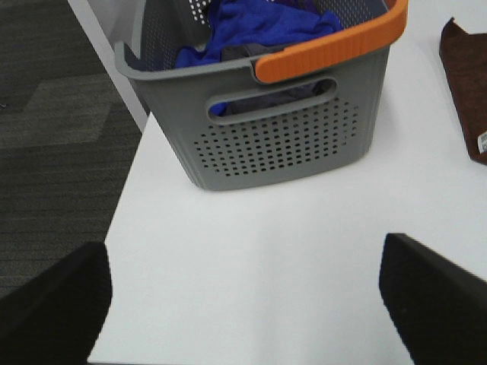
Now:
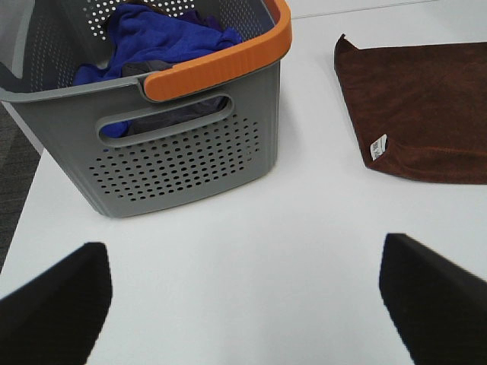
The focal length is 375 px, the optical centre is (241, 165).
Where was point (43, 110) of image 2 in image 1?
[164, 88]
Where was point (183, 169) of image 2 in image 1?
[278, 149]
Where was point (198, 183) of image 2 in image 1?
[290, 164]
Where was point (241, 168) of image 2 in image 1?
[334, 152]
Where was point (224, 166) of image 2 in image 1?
[318, 149]
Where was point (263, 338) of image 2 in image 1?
[350, 321]
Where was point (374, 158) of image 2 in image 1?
[482, 151]
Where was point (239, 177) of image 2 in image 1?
[331, 161]
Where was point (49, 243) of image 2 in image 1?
[151, 209]
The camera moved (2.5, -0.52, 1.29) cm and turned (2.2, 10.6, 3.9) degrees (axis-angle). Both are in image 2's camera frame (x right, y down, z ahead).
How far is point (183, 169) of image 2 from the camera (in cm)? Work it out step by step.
In image 1: (278, 149)
Lens distortion: small
With the camera's turn undone = (278, 149) rotated by (-2.2, -10.6, -3.9) degrees = (208, 163)
Shift in x = 208 - 183 = 25 px
Pixels from centre = 208 - 241 = -33 px
Depth = (focal length · move right - pixels from centre · move ahead) / shift = (375 · 2.5 - (-33) · 1.29) / 25 = (937.5 - (-42.57)) / 25 = 980.07 / 25 = 39.2 cm
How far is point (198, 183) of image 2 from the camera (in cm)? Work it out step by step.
In image 1: (290, 164)
Lens distortion: small
With the camera's turn undone = (290, 164) rotated by (-2.2, -10.6, -3.9) degrees = (221, 177)
Shift in x = 221 - 198 = 23 px
Pixels from centre = 221 - 241 = -20 px
Depth = (focal length · move right - pixels from centre · move ahead) / shift = (375 · 2.5 - (-20) · 1.29) / 23 = (937.5 - (-25.8)) / 23 = 963.3 / 23 = 41.9 cm
